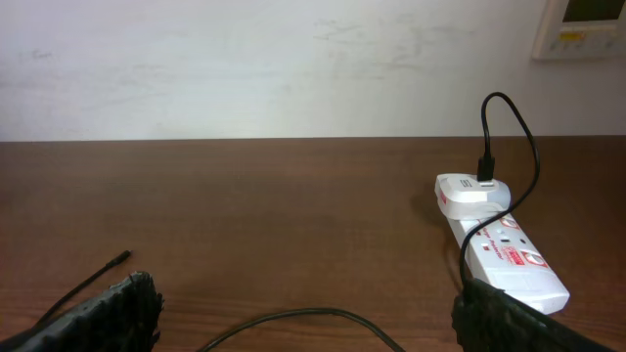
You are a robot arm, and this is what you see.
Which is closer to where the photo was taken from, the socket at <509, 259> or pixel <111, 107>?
the socket at <509, 259>

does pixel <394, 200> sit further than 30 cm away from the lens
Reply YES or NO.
YES

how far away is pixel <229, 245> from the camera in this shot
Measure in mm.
approximately 366 mm

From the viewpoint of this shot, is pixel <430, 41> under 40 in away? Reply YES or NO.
YES

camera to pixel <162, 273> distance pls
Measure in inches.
approximately 13 in

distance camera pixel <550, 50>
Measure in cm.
approximately 52 cm

